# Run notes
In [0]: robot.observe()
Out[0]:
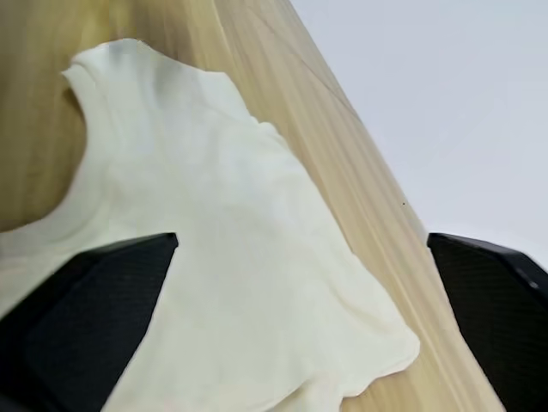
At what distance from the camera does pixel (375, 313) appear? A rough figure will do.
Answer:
30 cm
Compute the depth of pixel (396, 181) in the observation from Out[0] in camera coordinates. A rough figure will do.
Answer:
66 cm
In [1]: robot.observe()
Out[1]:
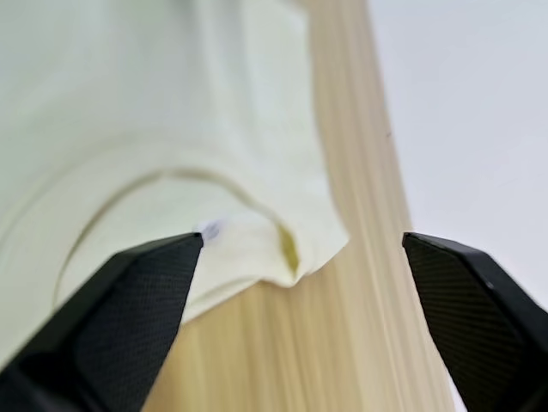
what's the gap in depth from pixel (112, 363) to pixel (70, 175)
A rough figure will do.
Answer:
10 cm
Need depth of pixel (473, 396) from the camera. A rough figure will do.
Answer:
6 cm
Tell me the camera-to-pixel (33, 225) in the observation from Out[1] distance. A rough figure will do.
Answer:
15 cm
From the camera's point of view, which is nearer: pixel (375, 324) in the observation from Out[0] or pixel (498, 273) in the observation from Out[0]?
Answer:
pixel (498, 273) in the observation from Out[0]
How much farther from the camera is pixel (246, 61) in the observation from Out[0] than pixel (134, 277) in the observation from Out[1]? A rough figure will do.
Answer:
35 cm
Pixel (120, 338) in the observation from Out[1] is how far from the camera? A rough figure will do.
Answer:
7 cm
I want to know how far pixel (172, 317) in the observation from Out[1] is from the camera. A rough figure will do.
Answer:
8 cm
